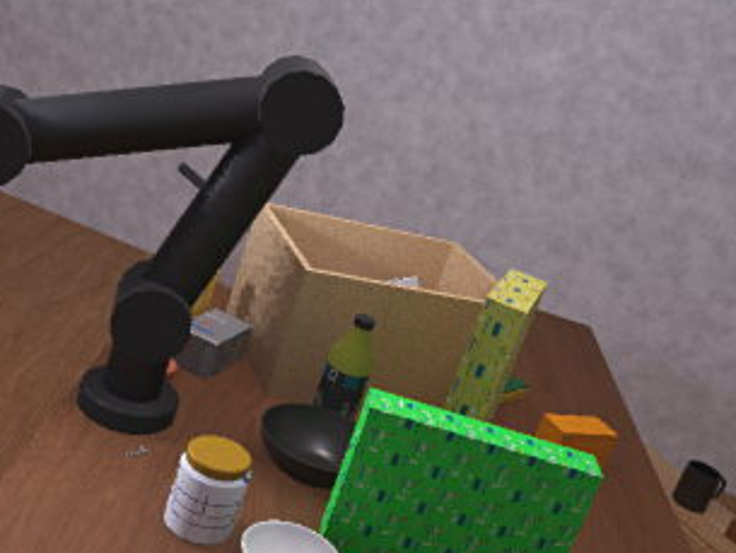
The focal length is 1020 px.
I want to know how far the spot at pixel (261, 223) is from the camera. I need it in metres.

~1.74 m

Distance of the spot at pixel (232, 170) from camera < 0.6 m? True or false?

false

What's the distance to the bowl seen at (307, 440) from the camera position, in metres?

~1.47 m

